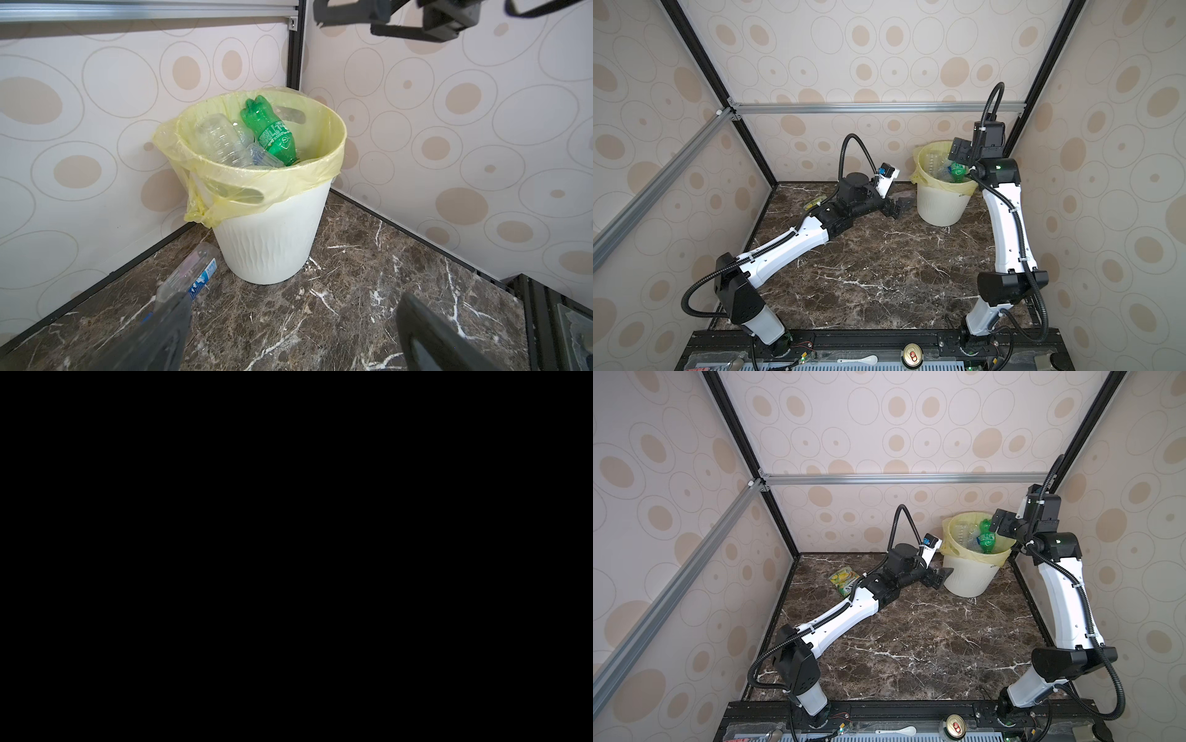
Sideways, where's the bin located at (269, 245) compared to the fingertips, in centimeters? Digits only. Count left as positive.

+3.7

How far across, left or right, is the blue label located at (202, 280) from the jaws, in centimeters? Digits only. Positive means left.

+17.8

How far to go forward till I'm level with the bin located at (269, 245), in centimeters? Digits only.

20.2

